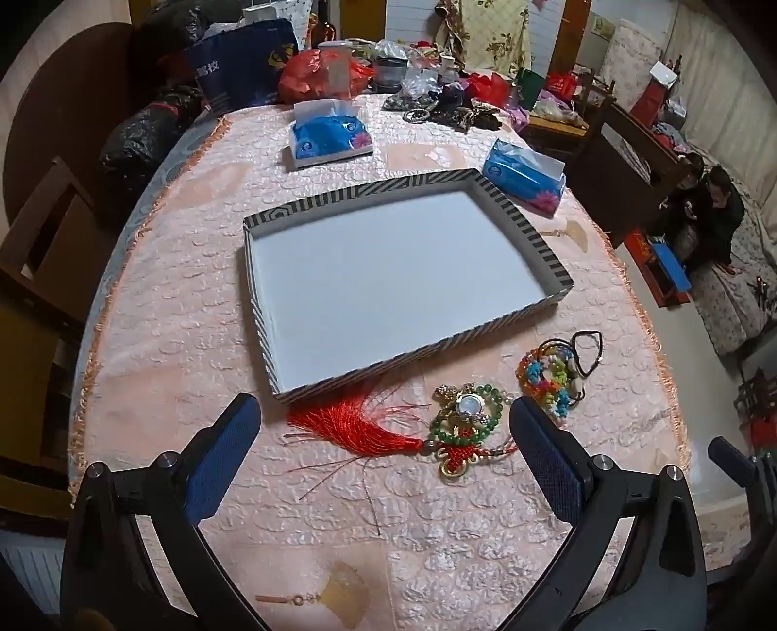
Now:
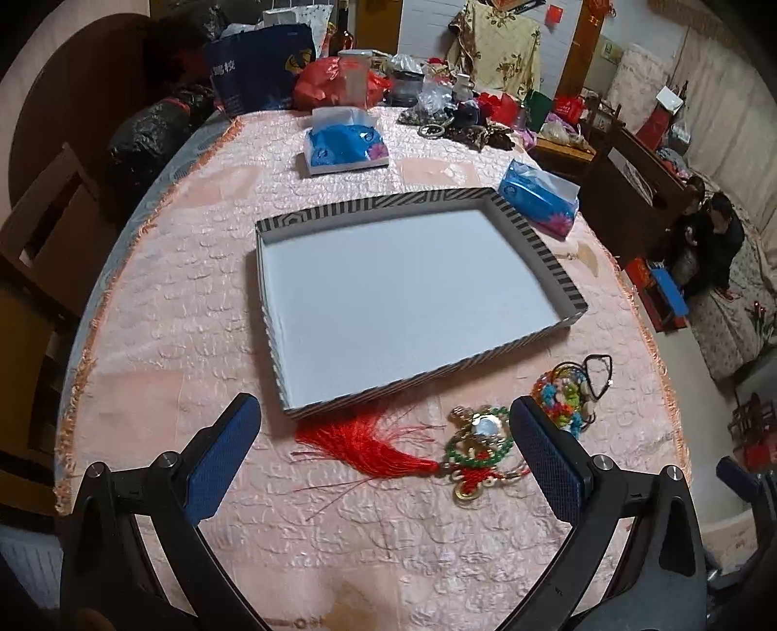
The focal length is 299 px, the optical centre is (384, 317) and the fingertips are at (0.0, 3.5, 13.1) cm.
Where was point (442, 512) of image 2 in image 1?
[429, 490]
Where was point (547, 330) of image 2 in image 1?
[531, 307]
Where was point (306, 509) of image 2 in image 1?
[299, 488]
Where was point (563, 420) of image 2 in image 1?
[550, 397]
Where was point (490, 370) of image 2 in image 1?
[473, 348]
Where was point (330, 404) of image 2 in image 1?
[317, 386]
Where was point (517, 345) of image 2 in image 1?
[500, 323]
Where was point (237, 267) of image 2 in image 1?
[229, 263]
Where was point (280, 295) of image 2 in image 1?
[270, 287]
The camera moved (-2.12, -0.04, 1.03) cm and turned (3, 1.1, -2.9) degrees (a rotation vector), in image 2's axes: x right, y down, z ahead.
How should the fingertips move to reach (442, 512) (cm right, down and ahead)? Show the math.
Same point in image 1: (429, 490)
Lens distortion: too large to triangulate
Depth by eye: about 20.1 cm
Right of the camera: about 4.7 cm
Down from the camera: about 15.8 cm
From the fingertips = (right, down, depth) - fingertips = (4.7, 15.8, 20.1) - (0.0, 3.5, 13.1) = (4.7, 12.3, 7.0) cm
Between the fingers? no
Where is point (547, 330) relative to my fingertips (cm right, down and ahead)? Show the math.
Same point in image 1: (531, 307)
Lens distortion: too large to triangulate
Depth by eye: about 27.0 cm
Right of the camera: about 16.5 cm
Down from the camera: about 1.3 cm
From the fingertips = (right, down, depth) - fingertips = (16.5, 1.3, 27.0) - (0.0, 3.5, 13.1) = (16.5, -2.2, 13.9) cm
Between the fingers? no
